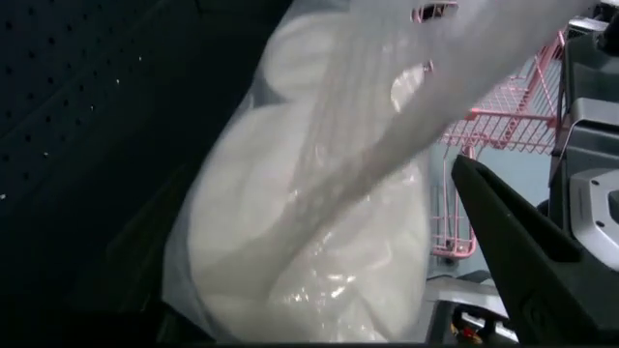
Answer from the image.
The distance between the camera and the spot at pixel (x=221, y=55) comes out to 0.466 meters.
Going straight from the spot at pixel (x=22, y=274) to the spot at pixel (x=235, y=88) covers 0.297 meters.
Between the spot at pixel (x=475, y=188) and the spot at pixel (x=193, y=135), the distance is 0.332 meters.
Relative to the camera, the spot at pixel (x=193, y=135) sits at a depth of 0.372 meters.
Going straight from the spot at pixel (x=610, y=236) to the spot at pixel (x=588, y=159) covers 0.131 meters.
